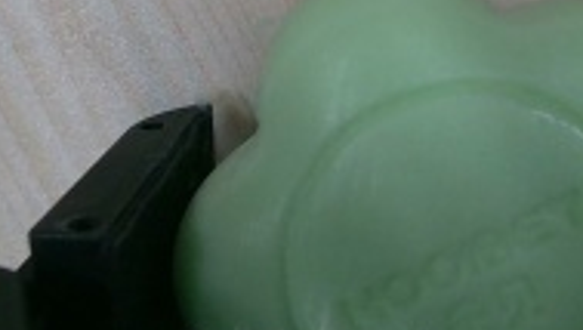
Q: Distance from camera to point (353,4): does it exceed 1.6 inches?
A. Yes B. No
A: A.
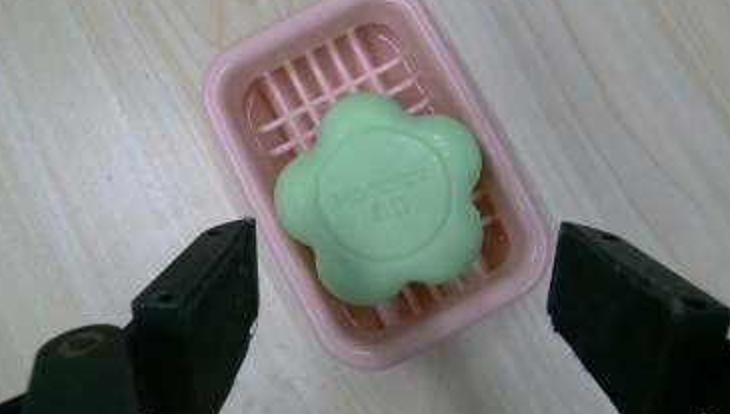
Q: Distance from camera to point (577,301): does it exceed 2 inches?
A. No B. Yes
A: B.
